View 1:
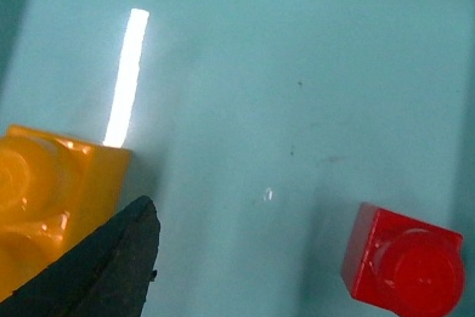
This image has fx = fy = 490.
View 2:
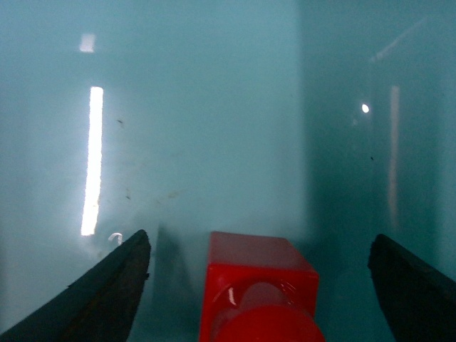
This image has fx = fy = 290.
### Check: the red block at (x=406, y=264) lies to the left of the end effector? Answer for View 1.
no

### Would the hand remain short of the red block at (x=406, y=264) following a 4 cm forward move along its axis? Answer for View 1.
no

